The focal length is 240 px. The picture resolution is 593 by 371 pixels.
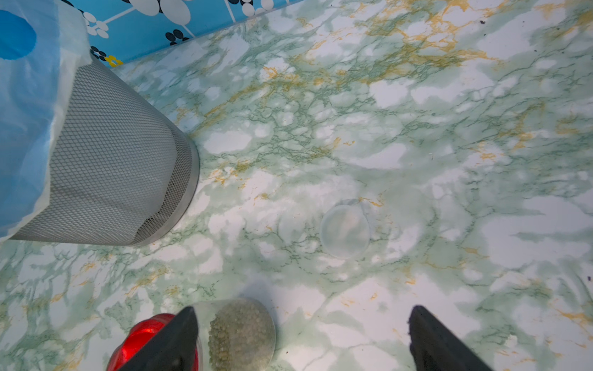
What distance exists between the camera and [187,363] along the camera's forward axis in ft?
0.292

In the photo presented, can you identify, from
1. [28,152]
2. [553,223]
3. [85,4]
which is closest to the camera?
[28,152]

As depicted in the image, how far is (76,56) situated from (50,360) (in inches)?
15.97

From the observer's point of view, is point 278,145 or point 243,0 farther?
point 243,0

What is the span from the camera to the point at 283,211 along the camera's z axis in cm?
30.2

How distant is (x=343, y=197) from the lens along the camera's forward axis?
0.285 m

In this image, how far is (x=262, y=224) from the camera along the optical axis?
0.999 feet

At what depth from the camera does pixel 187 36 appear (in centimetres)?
52.6

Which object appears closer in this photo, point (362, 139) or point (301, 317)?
point (301, 317)

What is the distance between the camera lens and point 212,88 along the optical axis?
0.418 metres

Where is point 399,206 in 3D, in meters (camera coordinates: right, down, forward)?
(0.114, 0.021, 0.263)

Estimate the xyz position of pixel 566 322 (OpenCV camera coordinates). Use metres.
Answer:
(0.222, 0.106, 0.195)

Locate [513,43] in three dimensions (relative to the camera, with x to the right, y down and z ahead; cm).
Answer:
(26.3, -16.1, 28.5)

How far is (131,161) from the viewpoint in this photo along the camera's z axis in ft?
0.882

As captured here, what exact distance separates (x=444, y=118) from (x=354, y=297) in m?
0.217

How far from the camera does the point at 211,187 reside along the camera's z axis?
0.347 m

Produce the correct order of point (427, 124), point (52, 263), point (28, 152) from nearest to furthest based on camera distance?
1. point (28, 152)
2. point (427, 124)
3. point (52, 263)

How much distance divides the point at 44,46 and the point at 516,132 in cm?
40.4

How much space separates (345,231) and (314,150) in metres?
0.109

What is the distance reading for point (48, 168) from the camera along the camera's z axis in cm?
17.3

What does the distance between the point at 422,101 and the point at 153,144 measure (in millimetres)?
336

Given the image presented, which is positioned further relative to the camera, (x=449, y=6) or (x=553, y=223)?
(x=449, y=6)

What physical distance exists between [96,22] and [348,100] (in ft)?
1.834
